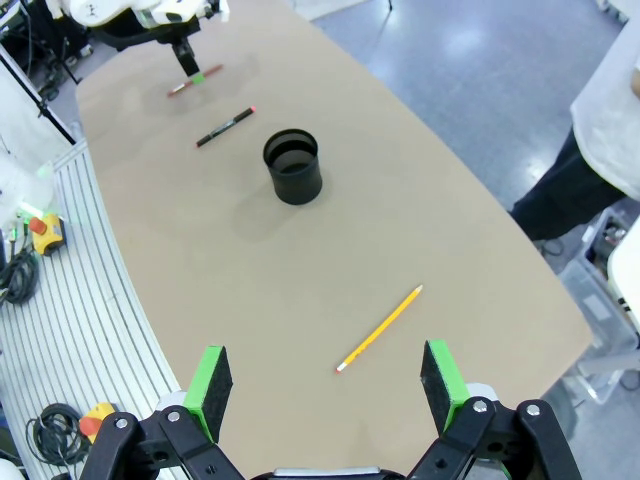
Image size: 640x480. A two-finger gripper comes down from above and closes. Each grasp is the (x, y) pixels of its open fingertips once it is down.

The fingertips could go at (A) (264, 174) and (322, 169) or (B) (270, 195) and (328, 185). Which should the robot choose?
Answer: A

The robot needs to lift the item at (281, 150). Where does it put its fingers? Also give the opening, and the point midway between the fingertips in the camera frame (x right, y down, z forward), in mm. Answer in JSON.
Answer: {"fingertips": [[264, 169], [321, 155]], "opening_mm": 90, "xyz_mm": [-42, -134, 547]}

